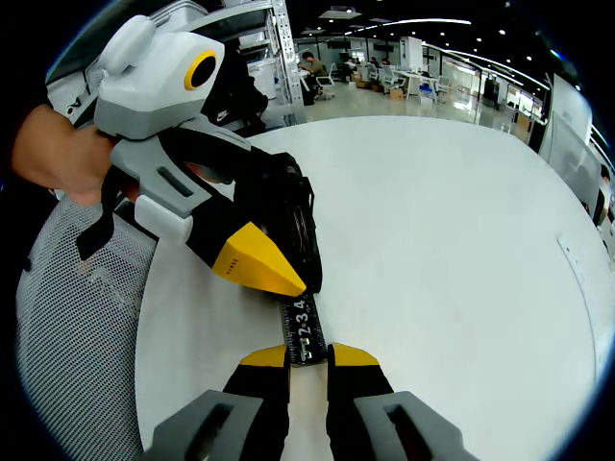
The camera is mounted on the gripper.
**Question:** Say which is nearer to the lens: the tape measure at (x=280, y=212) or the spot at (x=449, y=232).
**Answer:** tape measure at (x=280, y=212)

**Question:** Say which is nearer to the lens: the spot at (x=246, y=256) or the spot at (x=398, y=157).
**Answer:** spot at (x=246, y=256)

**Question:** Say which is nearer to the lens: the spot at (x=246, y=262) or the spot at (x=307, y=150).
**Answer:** spot at (x=246, y=262)

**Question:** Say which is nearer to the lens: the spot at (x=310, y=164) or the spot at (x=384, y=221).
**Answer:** spot at (x=384, y=221)

